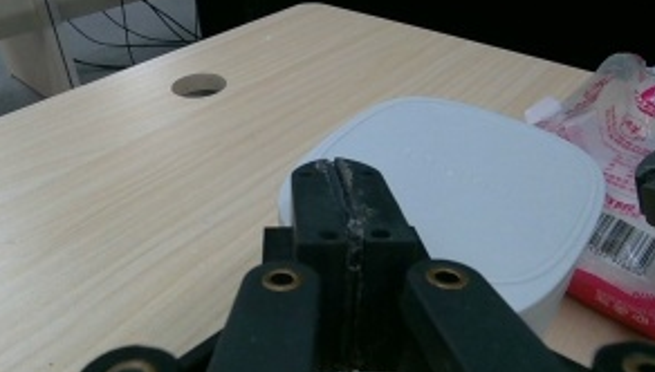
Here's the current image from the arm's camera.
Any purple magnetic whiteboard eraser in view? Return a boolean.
False
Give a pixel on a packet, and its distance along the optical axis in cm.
x=651, y=122, 30.3 centimeters
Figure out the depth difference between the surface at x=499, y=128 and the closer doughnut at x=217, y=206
Can't see any doughnut
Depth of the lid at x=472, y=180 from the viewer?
12.5 centimeters
